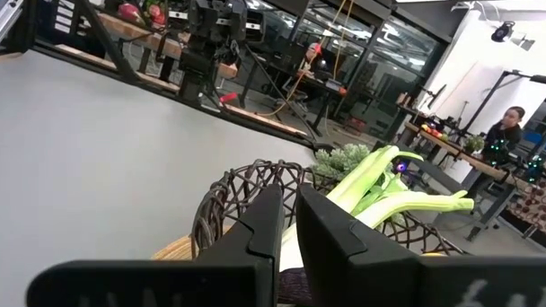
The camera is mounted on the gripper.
the surface at (156, 243) distance to camera: 0.30 metres.
camera-to-surface at (444, 130) distance: 3.69 metres.
nearer to lens (the surface at (56, 185) / the surface at (540, 246)): The surface at (56, 185).
the surface at (73, 138) camera depth: 0.40 metres.
distance from camera to the surface at (245, 242): 0.07 metres.
the surface at (540, 42) depth from viewpoint: 3.74 metres.
Euclidean distance the surface at (245, 242) to the surface at (540, 42): 5.20 metres.
